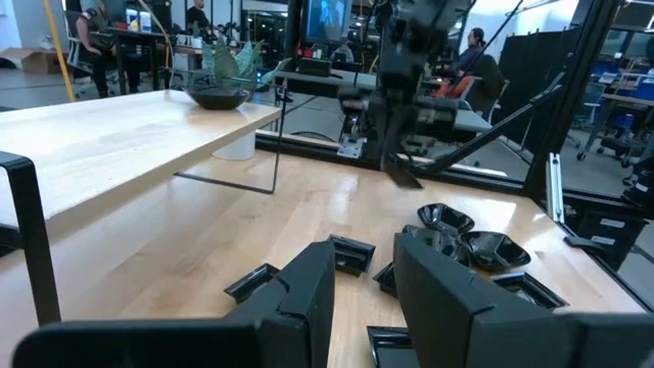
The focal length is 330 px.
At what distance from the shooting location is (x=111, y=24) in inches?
126.91

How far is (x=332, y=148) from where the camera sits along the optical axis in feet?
2.636

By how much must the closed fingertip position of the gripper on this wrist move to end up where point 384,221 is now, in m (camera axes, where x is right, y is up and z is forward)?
(0.078, -0.035, 0.424)

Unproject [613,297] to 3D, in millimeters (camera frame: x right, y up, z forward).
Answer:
(358, -139, 413)

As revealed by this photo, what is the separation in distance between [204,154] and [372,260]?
243 millimetres

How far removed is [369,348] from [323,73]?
975 mm

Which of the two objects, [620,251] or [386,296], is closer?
[386,296]

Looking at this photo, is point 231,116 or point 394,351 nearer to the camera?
point 394,351

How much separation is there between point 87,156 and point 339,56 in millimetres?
1049

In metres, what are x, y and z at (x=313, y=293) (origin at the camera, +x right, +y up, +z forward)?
(-0.003, -0.021, 0.067)

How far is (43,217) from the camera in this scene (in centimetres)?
16.5

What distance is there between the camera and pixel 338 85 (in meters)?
1.061

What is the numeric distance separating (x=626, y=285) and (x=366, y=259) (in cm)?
35.5

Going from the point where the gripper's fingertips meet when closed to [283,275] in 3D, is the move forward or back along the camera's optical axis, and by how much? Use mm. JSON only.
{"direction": "back", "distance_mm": 33}

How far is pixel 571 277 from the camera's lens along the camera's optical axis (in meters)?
0.446

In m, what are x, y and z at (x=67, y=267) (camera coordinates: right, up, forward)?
(-0.280, -0.085, 0.350)

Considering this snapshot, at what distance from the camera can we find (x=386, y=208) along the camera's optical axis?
0.584 metres

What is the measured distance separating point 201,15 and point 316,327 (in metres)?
3.930

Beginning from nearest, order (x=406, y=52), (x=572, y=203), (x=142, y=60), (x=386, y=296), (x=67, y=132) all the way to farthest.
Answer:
(x=67, y=132)
(x=386, y=296)
(x=406, y=52)
(x=572, y=203)
(x=142, y=60)

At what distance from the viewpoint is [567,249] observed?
522 mm

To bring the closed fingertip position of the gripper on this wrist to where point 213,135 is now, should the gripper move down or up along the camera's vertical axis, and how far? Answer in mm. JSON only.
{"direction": "up", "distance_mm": 73}

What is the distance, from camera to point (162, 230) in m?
0.435

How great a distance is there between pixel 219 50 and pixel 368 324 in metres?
0.519

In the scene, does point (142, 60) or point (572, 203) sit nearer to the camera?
point (572, 203)

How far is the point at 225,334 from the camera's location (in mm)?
36

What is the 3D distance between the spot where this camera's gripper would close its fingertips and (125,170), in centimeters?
20.5

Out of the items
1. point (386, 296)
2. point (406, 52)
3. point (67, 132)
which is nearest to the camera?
point (67, 132)
